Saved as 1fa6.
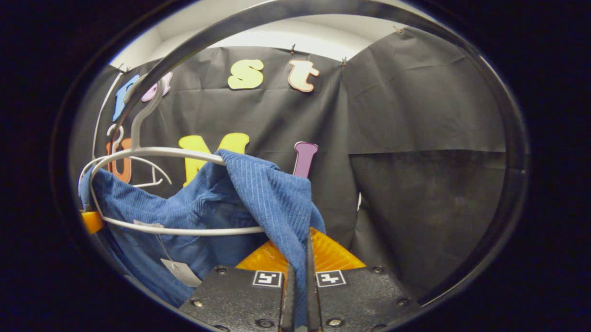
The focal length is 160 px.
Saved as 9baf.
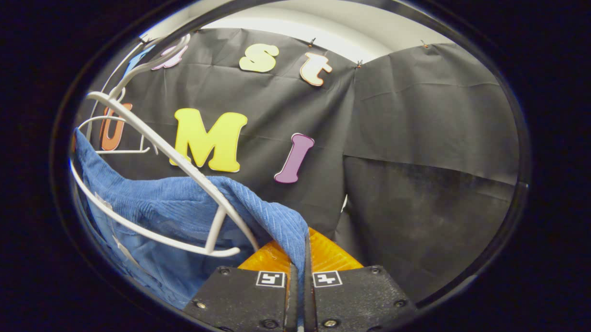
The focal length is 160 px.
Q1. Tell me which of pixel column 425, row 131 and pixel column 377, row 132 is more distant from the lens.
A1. Pixel column 377, row 132

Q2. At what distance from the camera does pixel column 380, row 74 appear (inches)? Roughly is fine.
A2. 23 inches

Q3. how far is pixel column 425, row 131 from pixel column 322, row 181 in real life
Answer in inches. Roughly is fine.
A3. 19 inches

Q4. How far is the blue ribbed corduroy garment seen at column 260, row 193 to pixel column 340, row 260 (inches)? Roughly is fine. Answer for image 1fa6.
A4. 3 inches

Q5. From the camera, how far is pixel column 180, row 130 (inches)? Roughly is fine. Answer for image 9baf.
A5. 20 inches

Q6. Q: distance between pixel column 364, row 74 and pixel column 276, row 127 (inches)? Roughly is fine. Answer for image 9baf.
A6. 24 inches

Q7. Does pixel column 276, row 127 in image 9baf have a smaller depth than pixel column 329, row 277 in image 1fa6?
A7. No

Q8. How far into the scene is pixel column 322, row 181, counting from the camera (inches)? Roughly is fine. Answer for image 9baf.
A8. 27 inches

